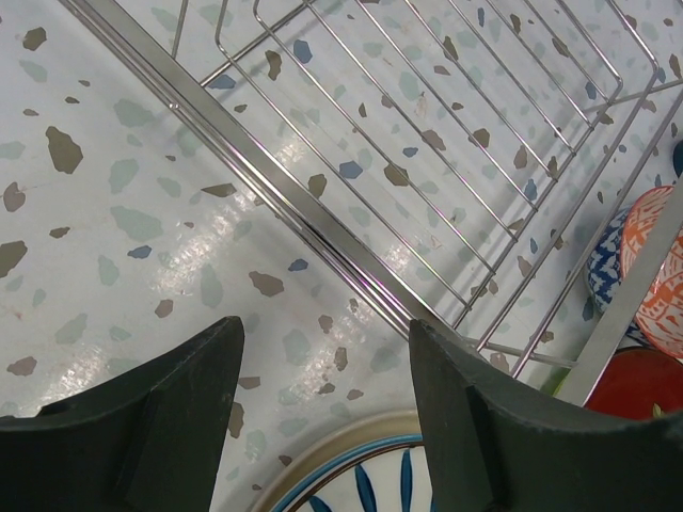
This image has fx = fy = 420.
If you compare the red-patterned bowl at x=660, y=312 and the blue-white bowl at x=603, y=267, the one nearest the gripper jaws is the blue-white bowl.
